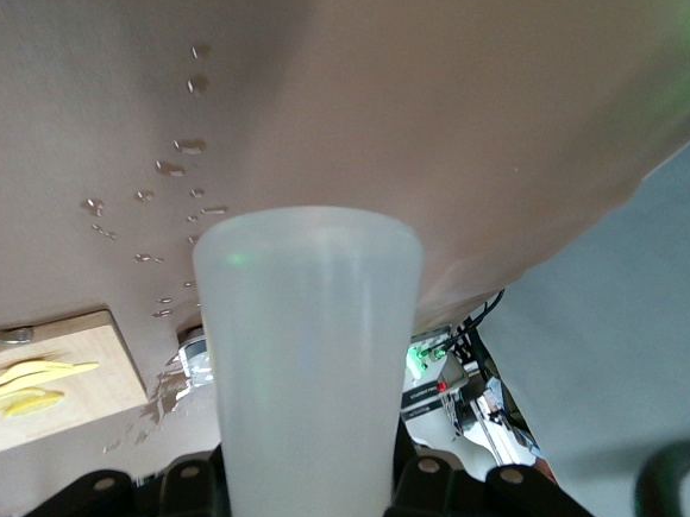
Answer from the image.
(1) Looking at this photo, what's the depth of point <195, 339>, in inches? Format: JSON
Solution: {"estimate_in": 21.2}
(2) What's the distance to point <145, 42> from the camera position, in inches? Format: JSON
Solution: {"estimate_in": 8.6}
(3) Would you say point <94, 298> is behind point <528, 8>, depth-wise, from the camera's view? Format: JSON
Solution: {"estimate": true}
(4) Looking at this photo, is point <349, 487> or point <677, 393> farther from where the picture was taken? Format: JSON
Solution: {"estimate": "point <677, 393>"}
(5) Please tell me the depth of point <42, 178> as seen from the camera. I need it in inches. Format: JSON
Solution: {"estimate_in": 10.5}
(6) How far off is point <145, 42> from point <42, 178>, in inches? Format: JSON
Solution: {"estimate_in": 4.3}
